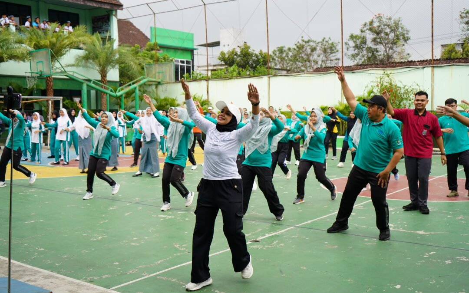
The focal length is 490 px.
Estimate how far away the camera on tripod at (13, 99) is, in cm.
509.8
